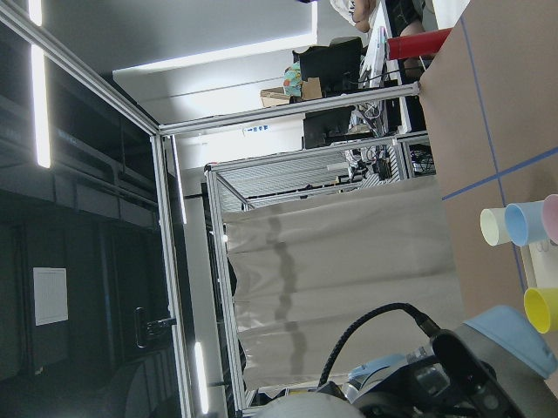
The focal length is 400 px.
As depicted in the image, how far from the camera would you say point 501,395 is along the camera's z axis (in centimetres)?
28.3

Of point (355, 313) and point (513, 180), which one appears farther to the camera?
point (355, 313)

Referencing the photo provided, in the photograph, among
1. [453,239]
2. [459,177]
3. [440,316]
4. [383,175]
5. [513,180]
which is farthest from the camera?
[383,175]

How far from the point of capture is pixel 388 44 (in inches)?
47.71

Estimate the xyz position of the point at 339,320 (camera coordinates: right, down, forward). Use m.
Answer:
(0.272, 0.518, 1.843)

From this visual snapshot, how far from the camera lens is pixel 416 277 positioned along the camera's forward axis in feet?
6.047

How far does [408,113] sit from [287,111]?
82.4 cm

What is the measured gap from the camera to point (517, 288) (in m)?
0.910

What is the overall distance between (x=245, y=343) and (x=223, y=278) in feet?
1.045

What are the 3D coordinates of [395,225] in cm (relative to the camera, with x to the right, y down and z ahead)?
(53.5, 8.5, 187.1)

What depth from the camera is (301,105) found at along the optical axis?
1.356 meters

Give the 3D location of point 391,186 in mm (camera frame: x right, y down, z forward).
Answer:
(524, -98, 1889)

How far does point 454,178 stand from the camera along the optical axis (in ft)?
3.849

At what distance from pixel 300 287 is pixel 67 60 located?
53.34 inches

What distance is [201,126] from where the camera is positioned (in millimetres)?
1392

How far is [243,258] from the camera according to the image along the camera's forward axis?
1.927m

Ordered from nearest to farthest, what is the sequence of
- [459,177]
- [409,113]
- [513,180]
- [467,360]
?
[467,360] < [513,180] < [459,177] < [409,113]

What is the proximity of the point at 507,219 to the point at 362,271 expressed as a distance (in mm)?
1153

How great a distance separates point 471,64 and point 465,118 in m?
0.143

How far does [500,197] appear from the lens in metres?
0.921

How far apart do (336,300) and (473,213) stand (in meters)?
0.917

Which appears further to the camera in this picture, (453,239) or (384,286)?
(384,286)

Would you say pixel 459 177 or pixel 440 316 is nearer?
pixel 459 177
